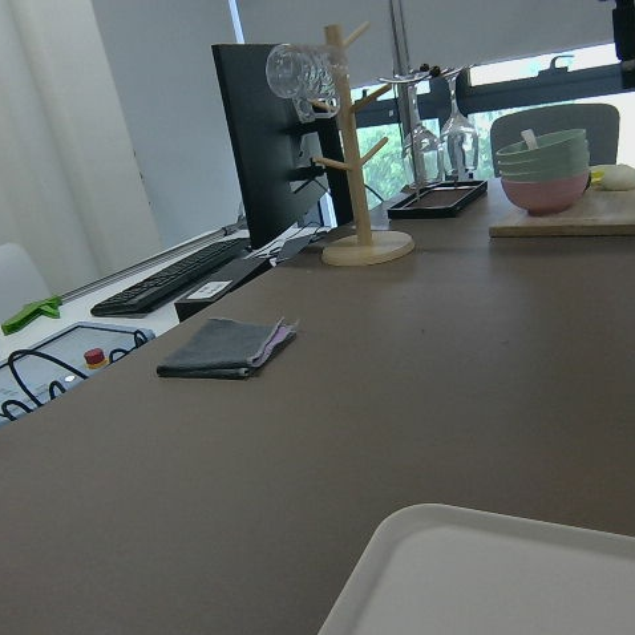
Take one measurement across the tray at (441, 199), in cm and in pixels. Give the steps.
Physical size ≈ 16.1 cm
Edge pixels: (394, 204), (478, 197)
Size in the image = sqrt((478 - 394)^2 + (204 - 197)^2) = 84 px
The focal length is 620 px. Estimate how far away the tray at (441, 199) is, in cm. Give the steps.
Depth = focal length * physical size / size in the image = 620 * 16.1 / 84 = 118.8 cm
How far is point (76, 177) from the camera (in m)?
2.421
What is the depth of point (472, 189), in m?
1.216
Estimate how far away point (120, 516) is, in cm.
45.6
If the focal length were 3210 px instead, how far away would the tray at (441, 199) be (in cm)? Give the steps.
Depth = focal length * physical size / size in the image = 3210 * 16.1 / 84 = 615.3 cm
